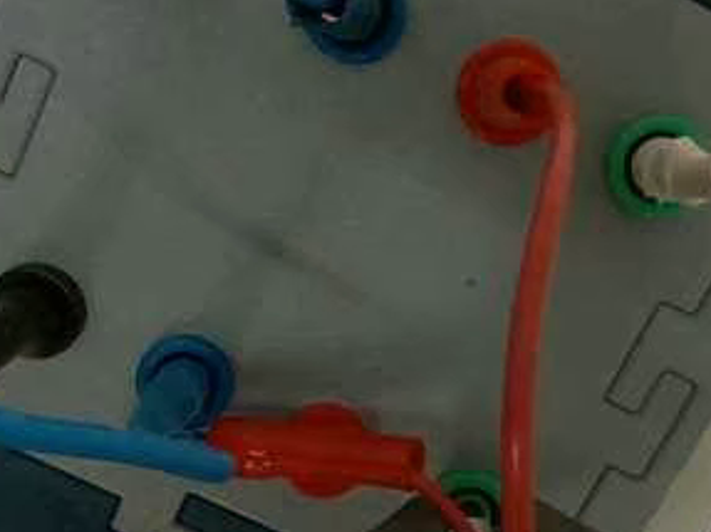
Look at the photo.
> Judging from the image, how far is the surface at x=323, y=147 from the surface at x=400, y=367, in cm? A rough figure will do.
3
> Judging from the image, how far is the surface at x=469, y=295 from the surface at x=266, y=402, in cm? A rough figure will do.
3
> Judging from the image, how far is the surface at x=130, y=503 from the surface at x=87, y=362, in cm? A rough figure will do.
2
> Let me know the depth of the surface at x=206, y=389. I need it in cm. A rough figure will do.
15
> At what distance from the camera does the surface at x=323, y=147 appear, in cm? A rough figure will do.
15
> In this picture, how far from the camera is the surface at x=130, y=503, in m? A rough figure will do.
0.16
